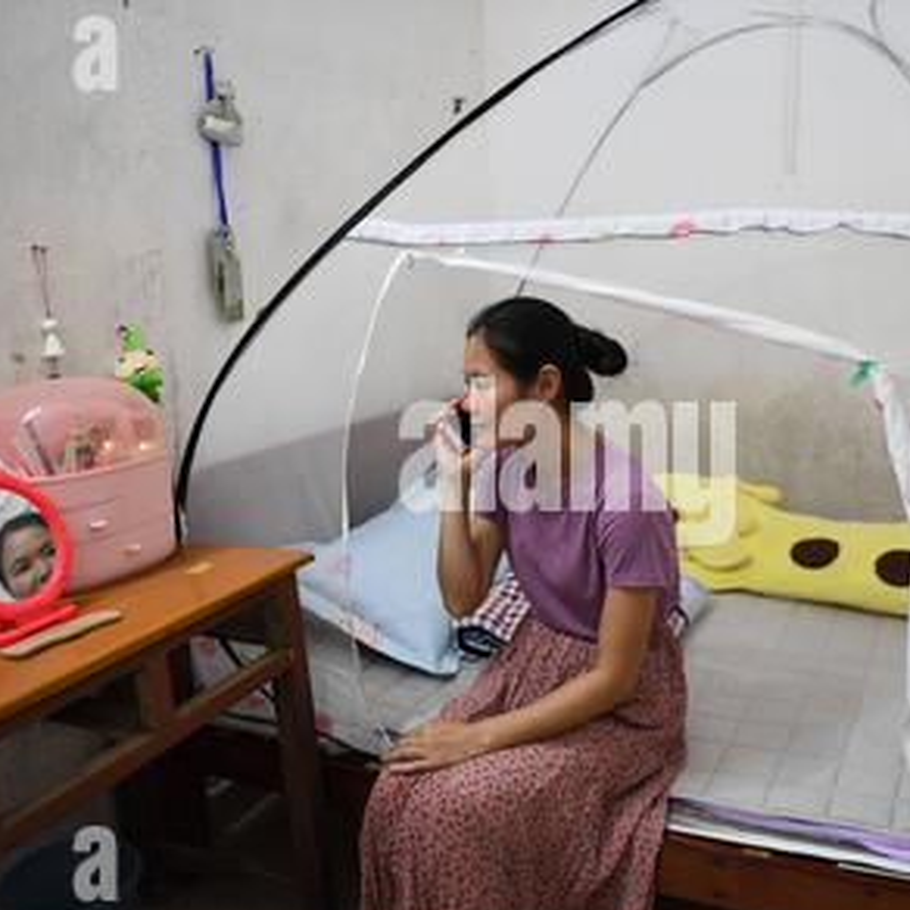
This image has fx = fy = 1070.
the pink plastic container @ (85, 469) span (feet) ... 1.1
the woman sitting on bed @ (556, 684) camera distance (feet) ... 5.6
